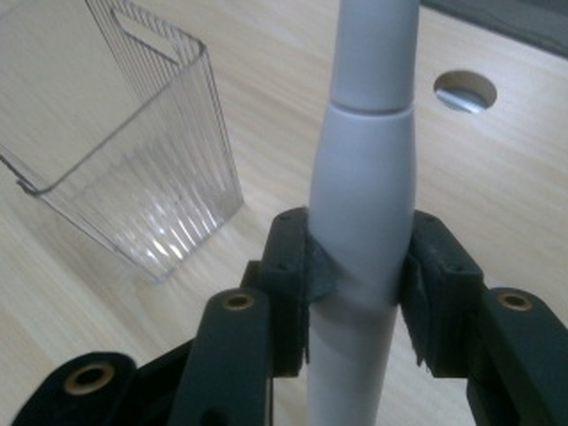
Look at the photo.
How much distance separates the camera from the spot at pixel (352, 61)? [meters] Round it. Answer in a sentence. The range from the camera to the spot at pixel (352, 61) is 0.07 m.
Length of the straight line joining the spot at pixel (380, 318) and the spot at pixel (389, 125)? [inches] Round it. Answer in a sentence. The spot at pixel (380, 318) and the spot at pixel (389, 125) are 2 in apart.
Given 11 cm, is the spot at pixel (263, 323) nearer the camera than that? Yep.
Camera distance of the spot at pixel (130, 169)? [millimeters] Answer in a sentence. The spot at pixel (130, 169) sits 167 mm from the camera.
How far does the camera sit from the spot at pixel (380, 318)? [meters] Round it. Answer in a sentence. In camera coordinates, the spot at pixel (380, 318) has a depth of 0.09 m.
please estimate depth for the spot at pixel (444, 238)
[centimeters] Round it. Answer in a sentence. Relative to the camera, the spot at pixel (444, 238) sits at a depth of 8 cm.
